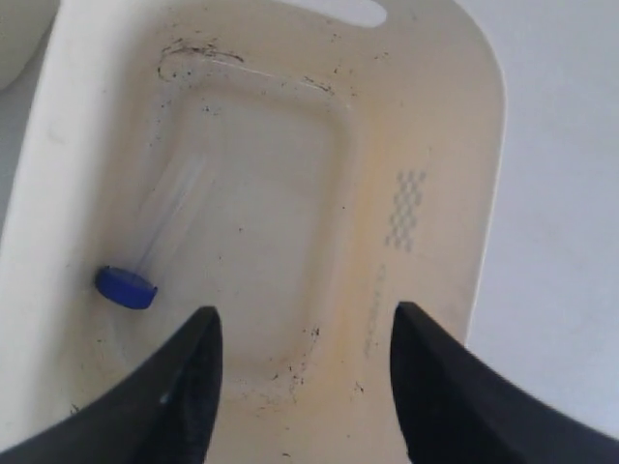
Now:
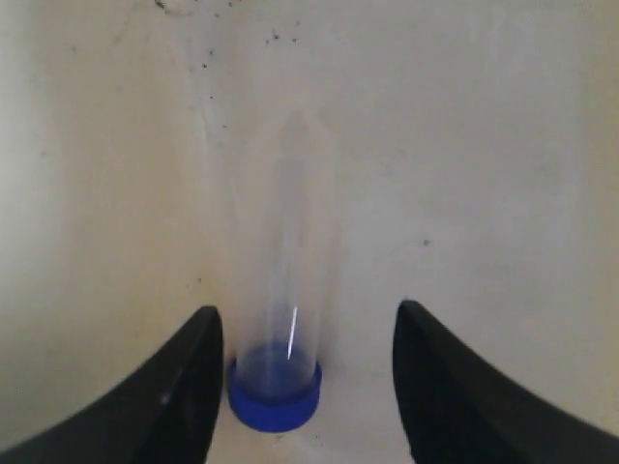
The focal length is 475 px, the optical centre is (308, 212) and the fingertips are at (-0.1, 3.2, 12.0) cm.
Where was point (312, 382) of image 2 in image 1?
[153, 290]
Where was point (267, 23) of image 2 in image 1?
[205, 102]
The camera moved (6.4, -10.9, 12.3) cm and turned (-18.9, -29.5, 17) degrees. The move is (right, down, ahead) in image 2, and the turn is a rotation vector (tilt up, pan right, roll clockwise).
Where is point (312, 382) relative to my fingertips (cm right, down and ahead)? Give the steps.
In image 1: (153, 290)
Lens distortion: small
Corrected for the turn = (153, 290) rotated by (18.9, 29.5, -17) degrees = (408, 135)
Shift in y = 135 − 382 = -247 px
Pixels from centre = 135 − 212 = -77 px
Depth = (focal length × move down − pixels from centre × move ahead) ÷ shift = (475 × (-10.9) − (-77) × 12.3) ÷ (-247) = (-5177.5 − (-947.1)) ÷ (-247) = -4230.4 ÷ (-247) = 17.1 cm
Right of the camera = (x − centre x) × depth ÷ focal length = (312 − 308) × 17.1 ÷ 475 = 0.1 cm
Down from the camera = (y − centre y) × depth ÷ focal length = (382 − 212) × 17.1 ÷ 475 = 6.1 cm
From the fingertips = (right, down, depth) − fingertips = (0.1, 6.1, 17.1) − (-0.1, 3.2, 12.0) = (0.2, 2.9, 5.1) cm
Between the fingers? no
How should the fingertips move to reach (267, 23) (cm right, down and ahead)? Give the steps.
In image 1: (205, 102)
Lens distortion: small
Corrected for the turn = (205, 102) rotated by (18.9, 29.5, -17) degrees = (398, -83)
Shift in x = 398 − 267 = 131 px
Pixels from centre = 398 − 308 = 90 px
Depth = (focal length × move right − pixels from centre × move ahead) ÷ shift = (475 × 6.4 − 90 × 12.3) ÷ 131 = (3040 − 1107) ÷ 131 = 1933 ÷ 131 = 14.8 cm
Right of the camera = (x − centre x) × depth ÷ focal length = (267 − 308) × 14.8 ÷ 475 = -1.3 cm
Down from the camera = (y − centre y) × depth ÷ focal length = (23 − 212) × 14.8 ÷ 475 = -5.9 cm
From the fingertips = (right, down, depth) − fingertips = (-1.3, -5.9, 14.8) − (-0.1, 3.2, 12.0) = (-1.2, -9.1, 2.8) cm
Between the fingers? no
